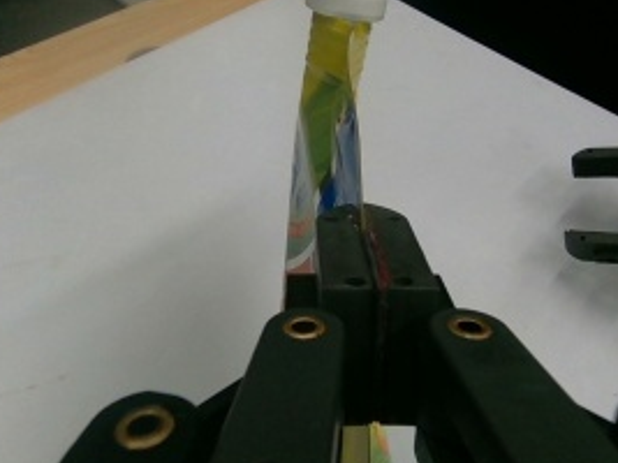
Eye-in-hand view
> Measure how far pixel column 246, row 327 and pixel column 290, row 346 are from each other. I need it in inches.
8.5 in
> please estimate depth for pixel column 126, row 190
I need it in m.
0.321 m
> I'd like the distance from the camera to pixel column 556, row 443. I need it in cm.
5.2 cm
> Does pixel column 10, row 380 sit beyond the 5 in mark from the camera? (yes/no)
yes
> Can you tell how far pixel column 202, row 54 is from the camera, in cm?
41.2 cm
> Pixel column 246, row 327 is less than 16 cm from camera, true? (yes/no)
no
